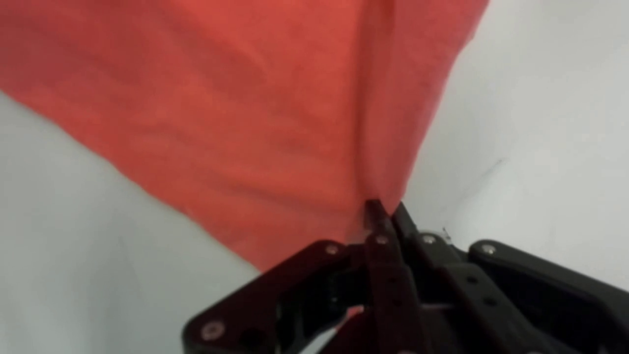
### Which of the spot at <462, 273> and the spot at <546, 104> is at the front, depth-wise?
Looks like the spot at <462, 273>.

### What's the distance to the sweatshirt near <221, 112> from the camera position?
Estimated at 7 in.

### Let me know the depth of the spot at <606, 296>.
Estimated at 4 in.

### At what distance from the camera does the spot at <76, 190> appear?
Maybe 7 in.

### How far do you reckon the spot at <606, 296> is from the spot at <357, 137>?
About 4 in, straight-line.

